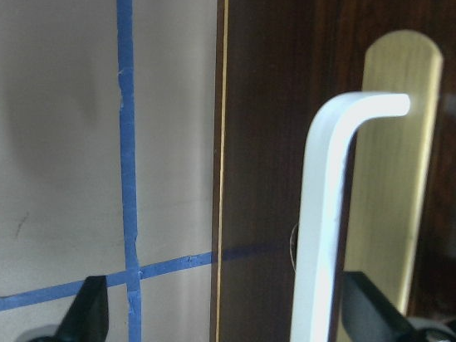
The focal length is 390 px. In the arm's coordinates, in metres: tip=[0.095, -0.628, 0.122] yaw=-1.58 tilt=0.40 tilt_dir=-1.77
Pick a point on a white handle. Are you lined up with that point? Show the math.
White handle: at (335, 125)
Where the gripper would land: (144, 196)
Offset right in the picture: about 0.022 m
Offset up in the picture: about 0.068 m
Picture right, in the arm's axes = (cos(yaw), sin(yaw)) = (cos(-1.58), sin(-1.58)) = (-0.009, -1.000)
Picture up, in the arm's axes = (-sin(yaw), cos(yaw)) = (1.000, -0.009)
Move = offset right * picture right + offset up * picture up = 0.022 * (-0.009, -1.000) + 0.068 * (1.000, -0.009) = (0.068, -0.023) m
New position = tip + move = (0.095, -0.628) + (0.068, -0.023) = (0.163, -0.651) m
Distance to move = sqrt(0.068^2 + (-0.023)^2) = 0.072 m
Lined up (within 0.02 m)? 0.072 >= 0.02, so no
